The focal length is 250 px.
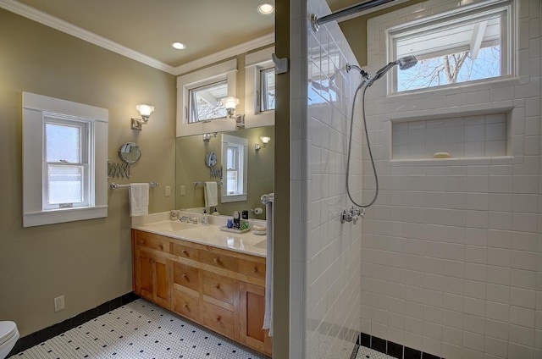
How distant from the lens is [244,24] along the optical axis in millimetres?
2201

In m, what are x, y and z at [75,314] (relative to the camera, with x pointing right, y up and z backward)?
(-1.79, -1.24, -2.26)

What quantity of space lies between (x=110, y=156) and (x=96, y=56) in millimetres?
962

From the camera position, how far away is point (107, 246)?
8.15 feet

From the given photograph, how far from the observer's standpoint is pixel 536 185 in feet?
4.86

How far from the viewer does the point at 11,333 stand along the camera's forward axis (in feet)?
5.01

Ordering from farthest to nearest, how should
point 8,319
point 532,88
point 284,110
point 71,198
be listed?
point 71,198 → point 8,319 → point 532,88 → point 284,110

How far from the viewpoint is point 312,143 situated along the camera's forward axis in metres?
1.09

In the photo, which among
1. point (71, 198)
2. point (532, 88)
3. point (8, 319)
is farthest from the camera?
point (71, 198)

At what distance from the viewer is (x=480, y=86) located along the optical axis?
1.59 m

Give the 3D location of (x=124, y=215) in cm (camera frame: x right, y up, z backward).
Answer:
(-156, -39, -264)

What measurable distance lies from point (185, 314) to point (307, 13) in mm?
2452

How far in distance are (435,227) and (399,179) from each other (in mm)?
406

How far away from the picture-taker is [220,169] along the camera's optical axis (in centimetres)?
279

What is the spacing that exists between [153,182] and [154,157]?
29 centimetres

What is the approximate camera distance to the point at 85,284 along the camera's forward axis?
232 cm

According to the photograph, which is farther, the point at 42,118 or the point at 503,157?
the point at 42,118

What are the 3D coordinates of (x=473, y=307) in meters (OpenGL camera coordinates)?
(1.35, -0.86, -1.64)

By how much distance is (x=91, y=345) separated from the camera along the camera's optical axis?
1.99m

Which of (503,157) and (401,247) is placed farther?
(401,247)

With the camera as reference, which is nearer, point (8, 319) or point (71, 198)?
point (8, 319)

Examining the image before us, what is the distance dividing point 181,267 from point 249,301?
78cm

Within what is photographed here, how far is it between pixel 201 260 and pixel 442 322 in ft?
6.09
